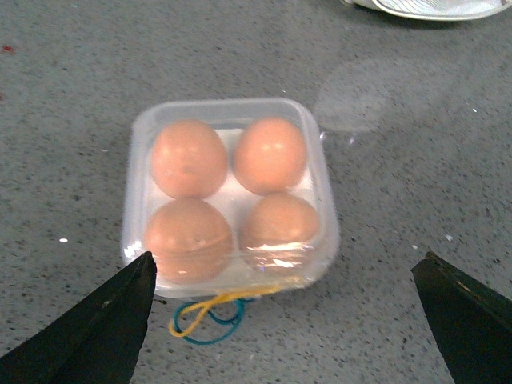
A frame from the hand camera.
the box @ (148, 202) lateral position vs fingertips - Left by 6 centimetres
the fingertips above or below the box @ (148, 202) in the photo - Below
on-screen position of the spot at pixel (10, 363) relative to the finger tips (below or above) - Below
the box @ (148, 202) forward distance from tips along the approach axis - 5 centimetres
